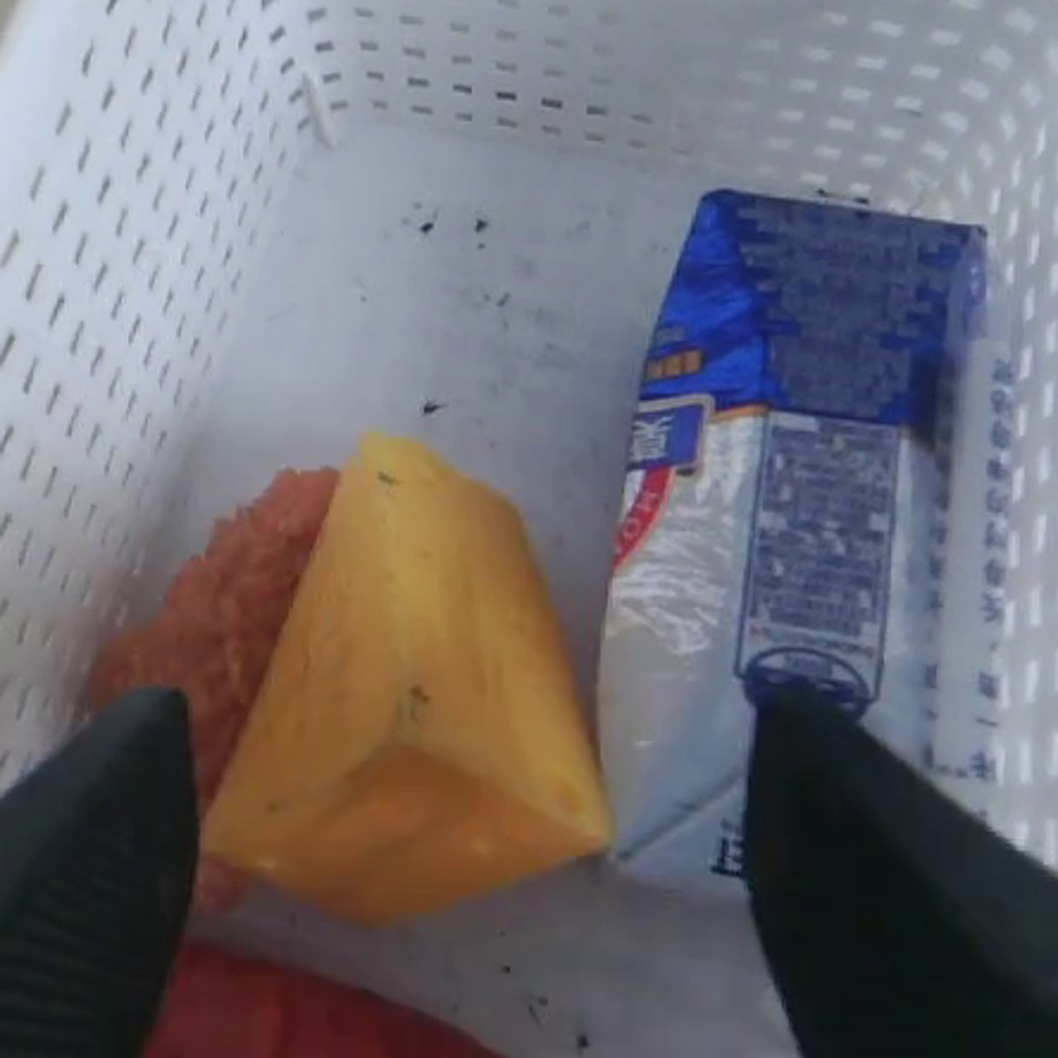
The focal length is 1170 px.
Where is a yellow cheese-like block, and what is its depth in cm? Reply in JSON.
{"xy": [411, 773], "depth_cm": 14.4}
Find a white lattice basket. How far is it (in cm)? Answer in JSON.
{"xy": [289, 184], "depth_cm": 23.5}
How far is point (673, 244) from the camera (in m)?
0.229
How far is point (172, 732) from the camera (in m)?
0.108
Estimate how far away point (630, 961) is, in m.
0.185
